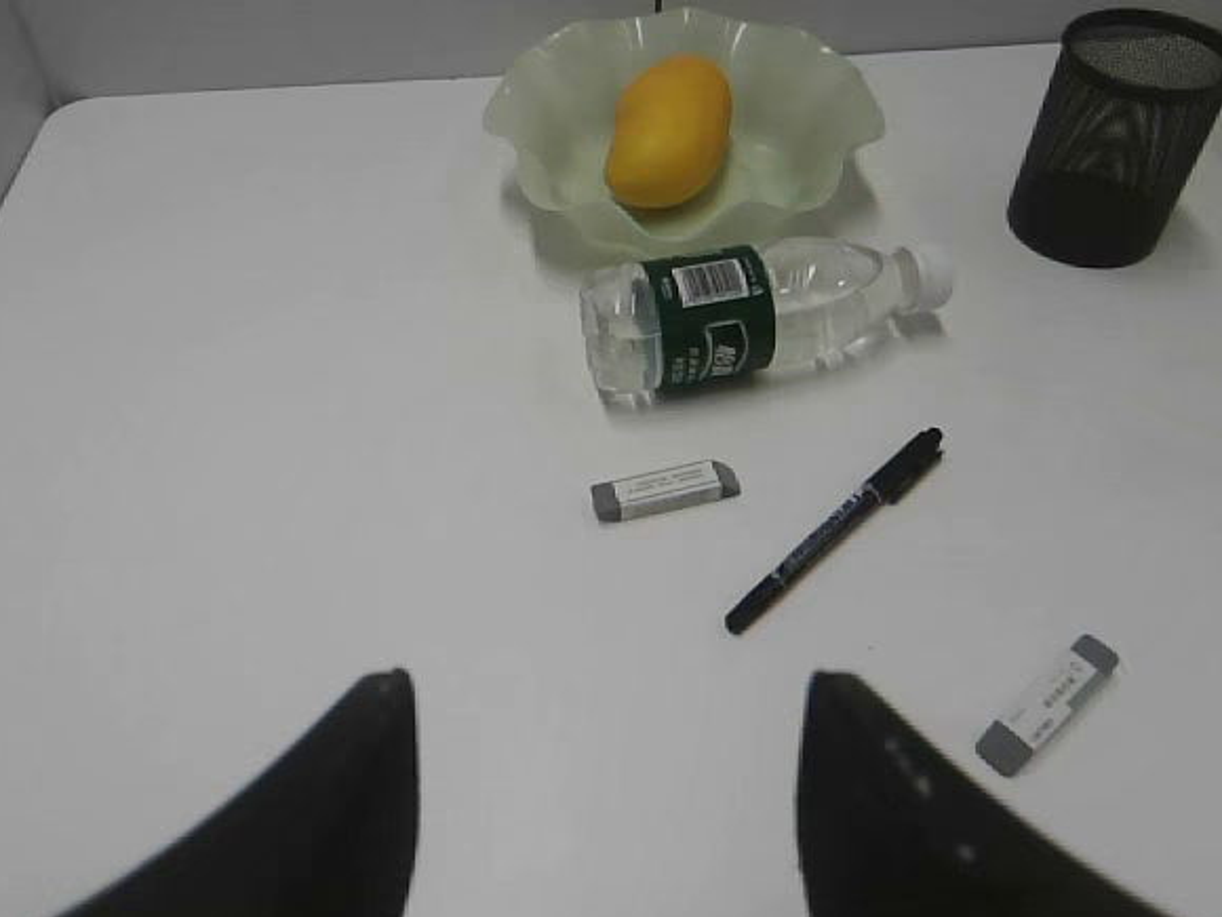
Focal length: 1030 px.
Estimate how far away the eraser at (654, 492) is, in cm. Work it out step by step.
Real span ≈ 6.7 cm
Endpoints: (593, 507), (736, 474)
Span in the image = √((736 − 593)² + (507 − 474)²) = 147 px
Depth = focal length × real span ÷ span in the image = 1030 × 6.7 ÷ 147 = 46.9 cm
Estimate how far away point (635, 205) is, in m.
0.567
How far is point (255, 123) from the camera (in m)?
0.659
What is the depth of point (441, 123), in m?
0.653
